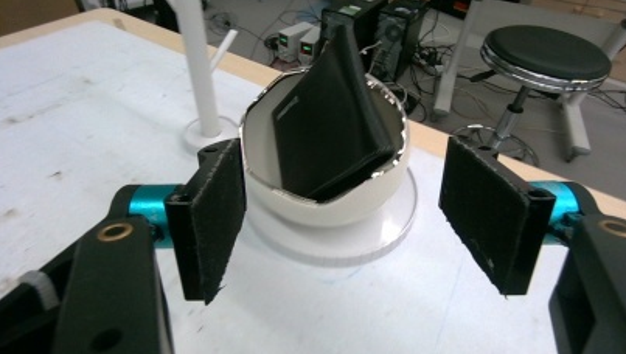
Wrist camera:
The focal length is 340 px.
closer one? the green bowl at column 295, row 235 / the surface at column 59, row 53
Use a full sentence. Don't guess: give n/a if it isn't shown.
n/a

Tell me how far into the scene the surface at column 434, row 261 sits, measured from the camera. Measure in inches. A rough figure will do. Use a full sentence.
By my estimate, the surface at column 434, row 261 is 11 inches from the camera.

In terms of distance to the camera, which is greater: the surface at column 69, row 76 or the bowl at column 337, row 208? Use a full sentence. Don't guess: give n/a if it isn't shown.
Between the surface at column 69, row 76 and the bowl at column 337, row 208, the more distant from the lens is the surface at column 69, row 76.

